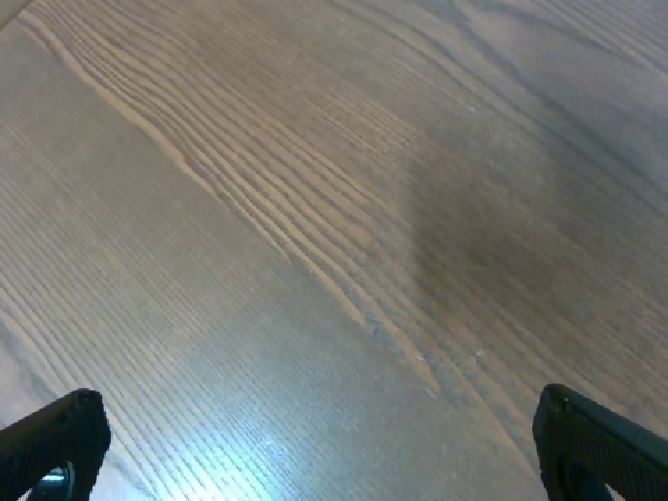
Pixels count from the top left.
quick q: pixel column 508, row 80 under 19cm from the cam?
no
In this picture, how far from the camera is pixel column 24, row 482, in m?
0.074m
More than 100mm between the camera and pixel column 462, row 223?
yes
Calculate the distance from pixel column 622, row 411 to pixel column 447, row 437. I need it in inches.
4.3in
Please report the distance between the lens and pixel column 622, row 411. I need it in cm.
29.1cm
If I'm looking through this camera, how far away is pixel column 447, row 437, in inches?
11.6in
